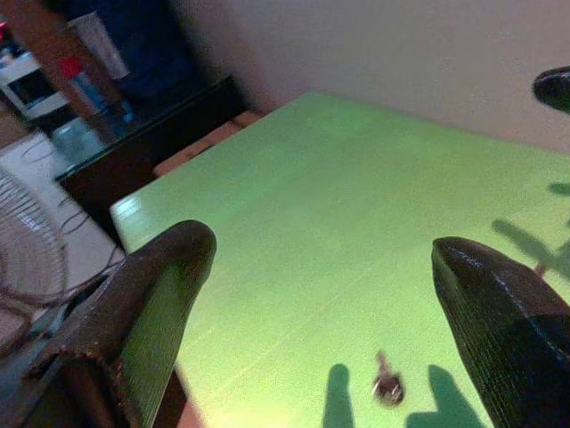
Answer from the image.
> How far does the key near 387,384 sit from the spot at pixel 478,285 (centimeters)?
23.1
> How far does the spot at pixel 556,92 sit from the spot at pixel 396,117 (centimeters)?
36.8
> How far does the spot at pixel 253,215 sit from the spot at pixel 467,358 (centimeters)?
41.4
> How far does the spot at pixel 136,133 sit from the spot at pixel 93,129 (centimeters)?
21.9
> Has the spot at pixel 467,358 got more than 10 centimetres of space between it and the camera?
No
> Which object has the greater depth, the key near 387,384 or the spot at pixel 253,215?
spot at pixel 253,215
